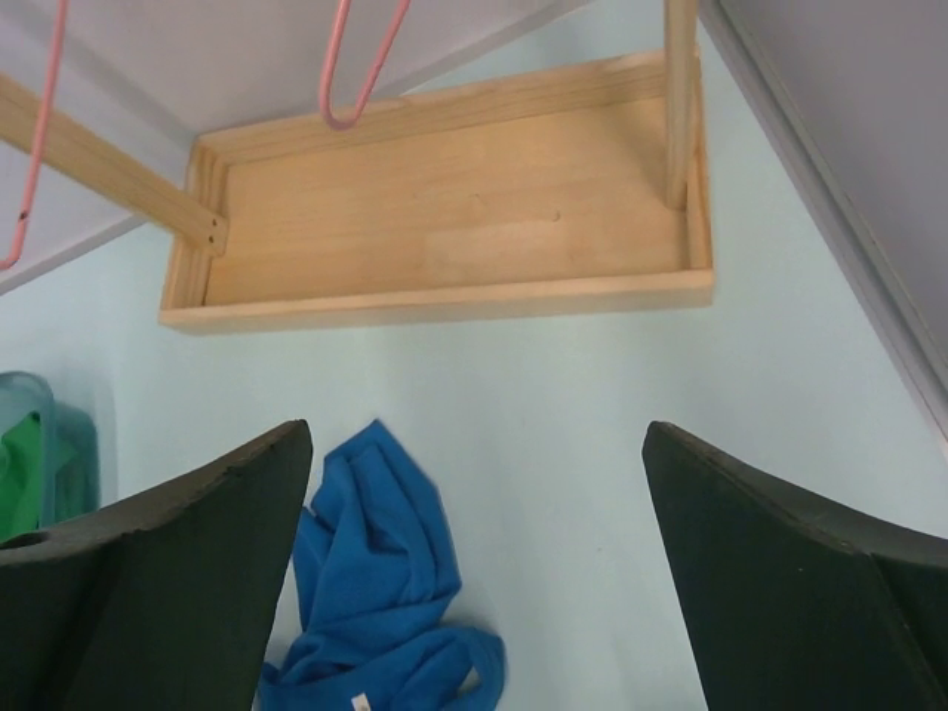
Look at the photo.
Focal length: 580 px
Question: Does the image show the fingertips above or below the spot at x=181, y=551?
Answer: Above.

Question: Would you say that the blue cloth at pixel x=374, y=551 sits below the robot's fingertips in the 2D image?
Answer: Yes.

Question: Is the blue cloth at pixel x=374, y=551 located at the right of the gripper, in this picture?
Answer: No.

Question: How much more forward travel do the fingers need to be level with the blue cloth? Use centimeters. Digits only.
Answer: 10.5

